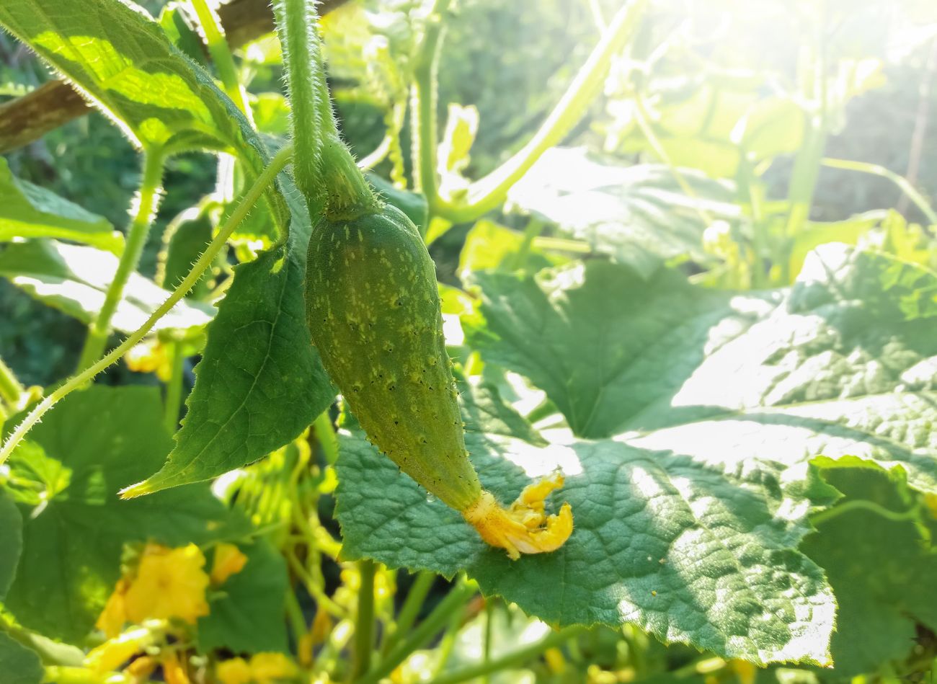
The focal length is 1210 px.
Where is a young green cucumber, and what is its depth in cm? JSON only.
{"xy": [406, 371], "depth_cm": 26.8}
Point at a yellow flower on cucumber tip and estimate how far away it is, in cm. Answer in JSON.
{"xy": [522, 520], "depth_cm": 29.1}
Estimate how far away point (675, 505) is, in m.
0.314
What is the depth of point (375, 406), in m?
0.270
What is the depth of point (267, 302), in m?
0.281
